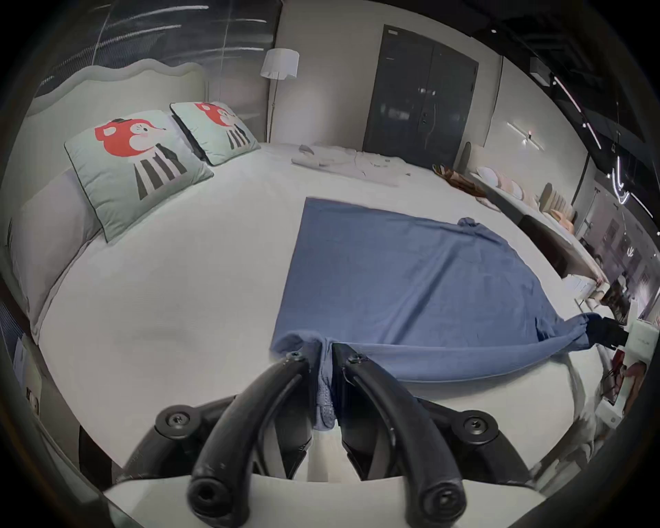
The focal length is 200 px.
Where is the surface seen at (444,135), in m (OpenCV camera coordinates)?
(1.676, -1.879, 2.140)

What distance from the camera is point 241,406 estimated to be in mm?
52

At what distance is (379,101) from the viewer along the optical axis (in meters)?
1.955

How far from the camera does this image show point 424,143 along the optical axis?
2279 millimetres

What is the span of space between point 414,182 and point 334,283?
700 millimetres

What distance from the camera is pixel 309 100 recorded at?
196.5 centimetres

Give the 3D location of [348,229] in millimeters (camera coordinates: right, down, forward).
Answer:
(35, -66, 374)

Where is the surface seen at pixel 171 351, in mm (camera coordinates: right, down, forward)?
(-180, 100, 157)

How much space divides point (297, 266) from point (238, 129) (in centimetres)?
92.3

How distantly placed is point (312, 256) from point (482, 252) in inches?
16.26

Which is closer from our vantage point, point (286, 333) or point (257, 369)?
point (257, 369)

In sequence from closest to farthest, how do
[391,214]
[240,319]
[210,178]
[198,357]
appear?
[198,357], [240,319], [391,214], [210,178]

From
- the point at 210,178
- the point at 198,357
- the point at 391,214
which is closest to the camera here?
the point at 198,357

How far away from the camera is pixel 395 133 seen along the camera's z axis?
2248 mm

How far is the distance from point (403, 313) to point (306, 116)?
2792 millimetres

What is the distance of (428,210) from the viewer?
0.529 metres

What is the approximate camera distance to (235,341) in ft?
0.616

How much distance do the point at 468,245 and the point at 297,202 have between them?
1.402ft

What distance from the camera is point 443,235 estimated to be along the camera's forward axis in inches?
16.21

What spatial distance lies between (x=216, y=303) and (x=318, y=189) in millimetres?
407

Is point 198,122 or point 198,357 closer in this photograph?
point 198,357

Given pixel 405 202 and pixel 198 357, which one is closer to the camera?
pixel 198 357

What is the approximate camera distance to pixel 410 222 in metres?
0.437
